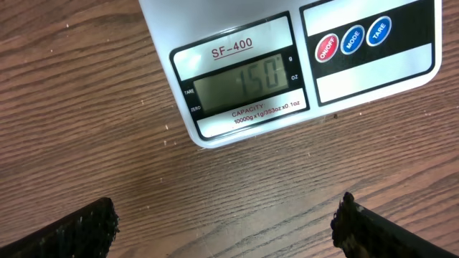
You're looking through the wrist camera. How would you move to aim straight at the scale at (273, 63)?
Right 25 millimeters and up 48 millimeters.

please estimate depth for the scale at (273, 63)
130 millimeters.

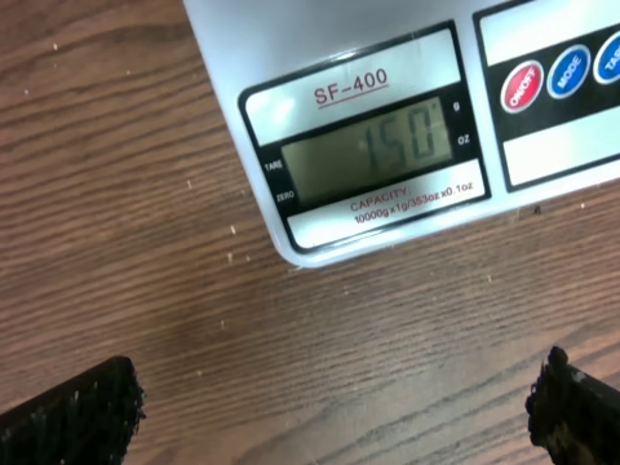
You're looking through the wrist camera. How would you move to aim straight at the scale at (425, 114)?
Right 25 millimeters and up 48 millimeters.

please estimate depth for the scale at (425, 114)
130 millimeters.

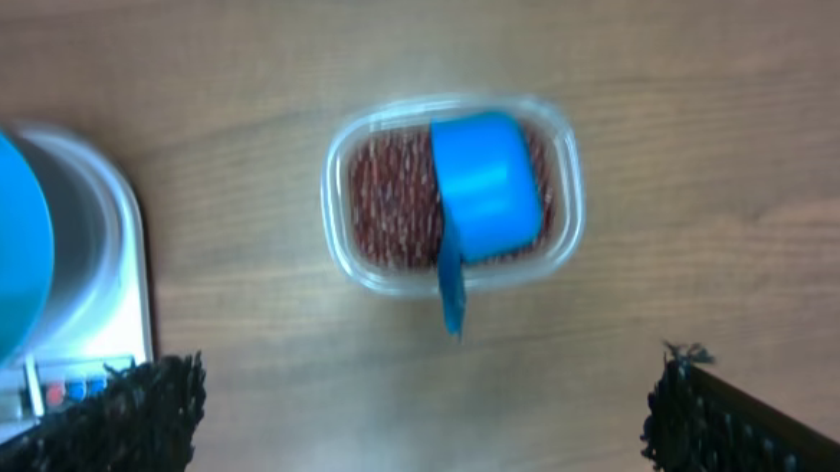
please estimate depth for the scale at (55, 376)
324 millimeters.

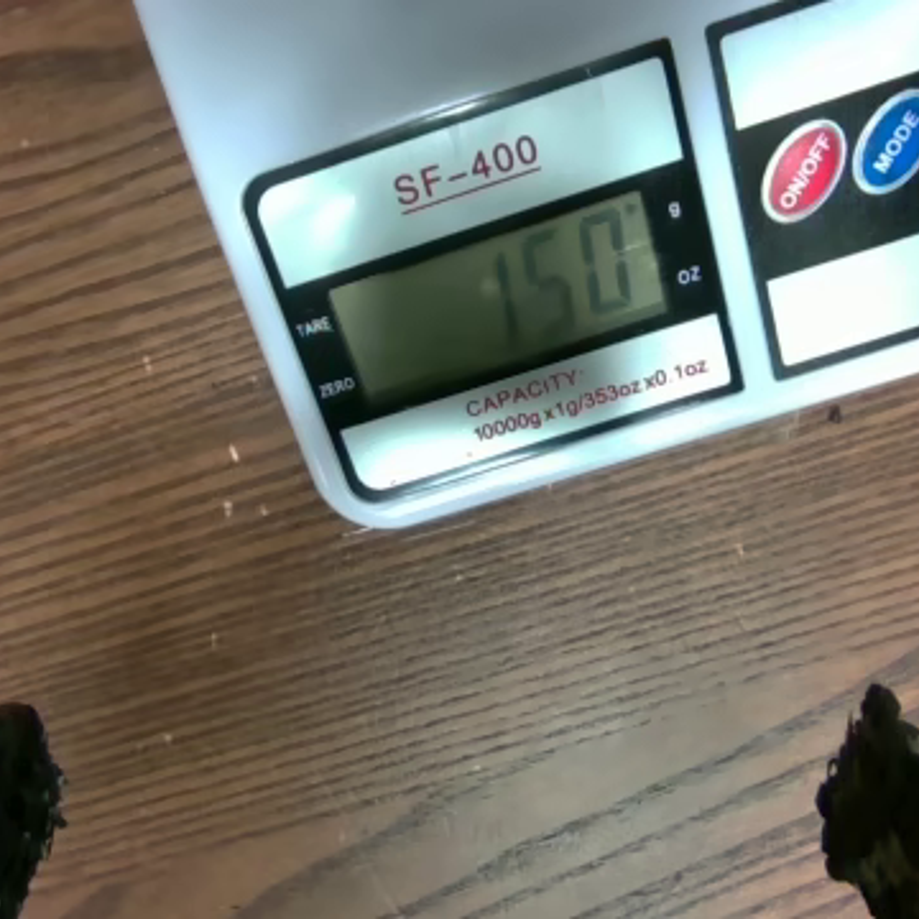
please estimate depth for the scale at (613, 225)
130 millimeters.

